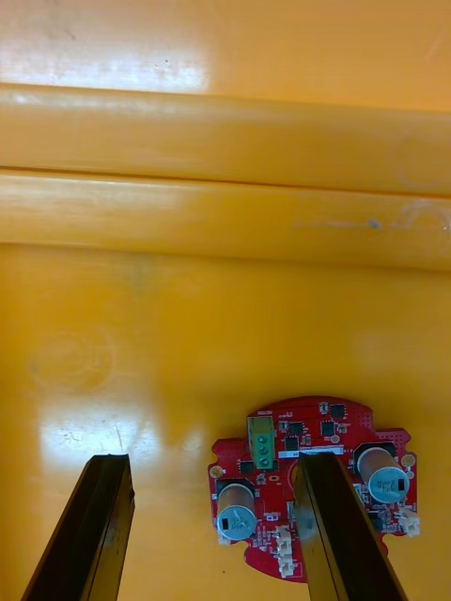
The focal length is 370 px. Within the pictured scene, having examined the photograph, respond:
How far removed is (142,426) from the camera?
0.547ft

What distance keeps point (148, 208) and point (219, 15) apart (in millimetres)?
87

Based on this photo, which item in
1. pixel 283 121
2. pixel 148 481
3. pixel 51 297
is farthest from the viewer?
pixel 148 481

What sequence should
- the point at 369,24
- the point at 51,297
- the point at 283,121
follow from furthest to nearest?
the point at 51,297 → the point at 369,24 → the point at 283,121

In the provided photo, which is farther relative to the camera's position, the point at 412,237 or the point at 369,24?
the point at 369,24

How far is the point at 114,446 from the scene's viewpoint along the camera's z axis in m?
0.170

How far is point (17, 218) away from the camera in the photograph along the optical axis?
77 mm

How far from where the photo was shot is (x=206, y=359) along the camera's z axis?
0.156 metres

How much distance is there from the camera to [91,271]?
14.6cm

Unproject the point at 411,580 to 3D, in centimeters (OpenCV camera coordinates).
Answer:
(10.2, 15.1, 19.1)

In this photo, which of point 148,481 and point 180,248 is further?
point 148,481

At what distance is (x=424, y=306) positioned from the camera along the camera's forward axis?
147mm

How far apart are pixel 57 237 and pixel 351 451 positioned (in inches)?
5.74

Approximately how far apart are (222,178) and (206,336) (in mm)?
90

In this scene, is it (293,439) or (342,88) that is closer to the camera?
(342,88)

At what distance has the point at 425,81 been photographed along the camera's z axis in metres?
0.124

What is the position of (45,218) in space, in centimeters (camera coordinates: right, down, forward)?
(-3.6, -1.5, 7.7)

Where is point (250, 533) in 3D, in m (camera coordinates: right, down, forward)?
(0.014, 0.100, 0.151)

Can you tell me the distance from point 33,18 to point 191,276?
0.336ft

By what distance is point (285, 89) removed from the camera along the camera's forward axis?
0.126 meters

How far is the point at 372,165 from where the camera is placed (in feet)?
0.235

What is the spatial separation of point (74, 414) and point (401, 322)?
147 millimetres

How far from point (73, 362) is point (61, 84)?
108 millimetres
